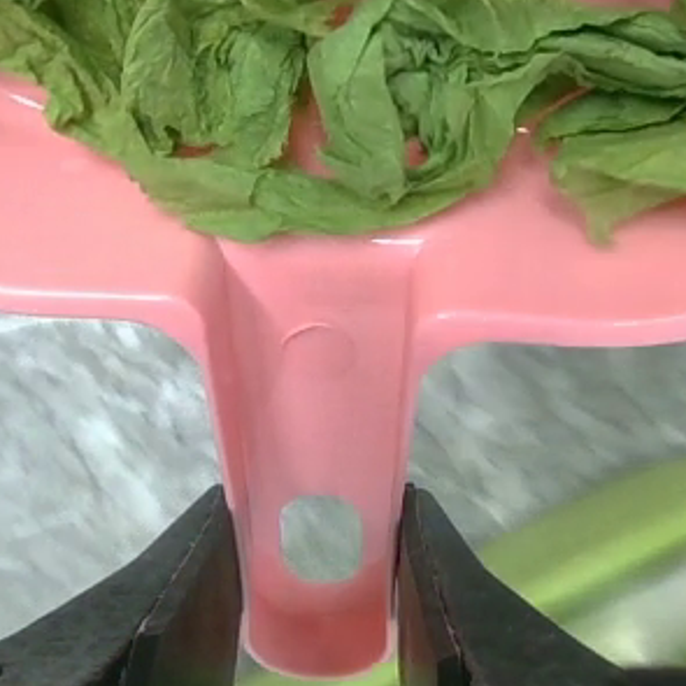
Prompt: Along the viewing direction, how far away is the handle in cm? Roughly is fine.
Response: Maybe 12 cm.

